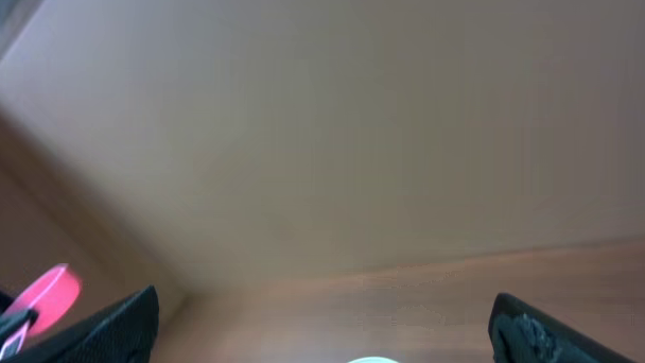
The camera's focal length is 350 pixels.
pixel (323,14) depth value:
17.9 in
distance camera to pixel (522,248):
22.1 in
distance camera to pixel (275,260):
32.2 in
